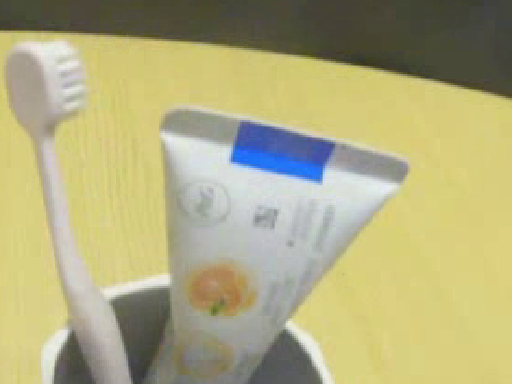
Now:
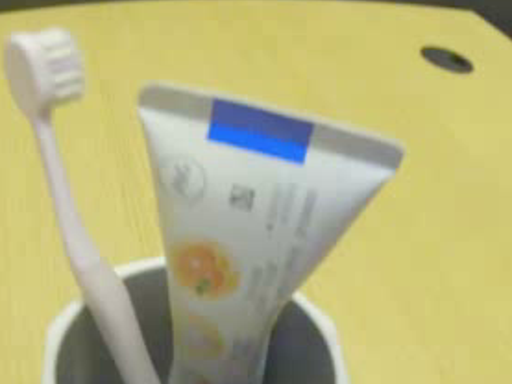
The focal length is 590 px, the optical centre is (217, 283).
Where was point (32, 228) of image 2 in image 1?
hidden
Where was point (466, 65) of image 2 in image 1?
out of view
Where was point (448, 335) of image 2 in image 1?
out of view
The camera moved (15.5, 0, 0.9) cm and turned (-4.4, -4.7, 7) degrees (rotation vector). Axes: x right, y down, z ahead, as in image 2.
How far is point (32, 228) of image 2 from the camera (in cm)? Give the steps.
Same point in image 1: hidden, so can't triangulate
Depth by eye ≈ 32.2 cm
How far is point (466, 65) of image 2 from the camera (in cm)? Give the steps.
Same point in image 1: out of view, so can't triangulate
Depth by eye ≈ 53.5 cm
